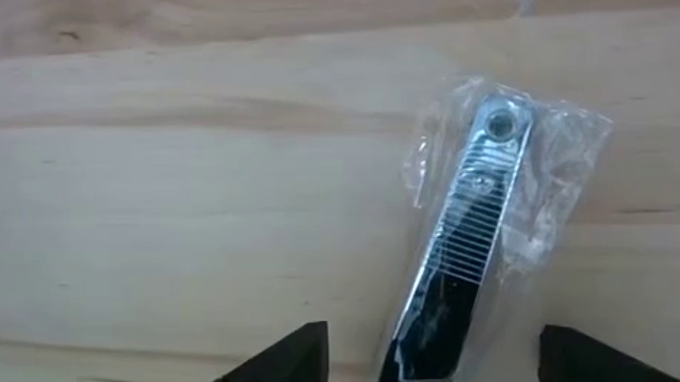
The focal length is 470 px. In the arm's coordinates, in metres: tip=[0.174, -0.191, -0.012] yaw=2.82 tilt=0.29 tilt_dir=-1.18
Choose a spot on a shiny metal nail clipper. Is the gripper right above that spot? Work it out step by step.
Shiny metal nail clipper: pixel (451, 286)
Going straight down, the gripper lands at: (436, 338)
Error right in the picture ≈ 0.004 m
Error up in the picture ≈ 0.014 m
Picture right, in the arm's axes = (cos(yaw), sin(yaw)) = (cos(2.82), sin(2.82)) = (-0.949, 0.316)
Picture up, in the arm's axes = (-sin(yaw), cos(yaw)) = (-0.316, -0.949)
Move = error right · picture right + error up · picture up = 0.004 · (-0.949, 0.316) + 0.014 · (-0.316, -0.949) = (-0.008, -0.012) m
Target = tip + move = (0.174, -0.191) + (-0.008, -0.012) = (0.166, -0.203) m
Length of the move = √((-0.008)² + (-0.012)²) = 0.014 m
Lined up (within 0.02 m)? 0.014 < 0.02, so yes
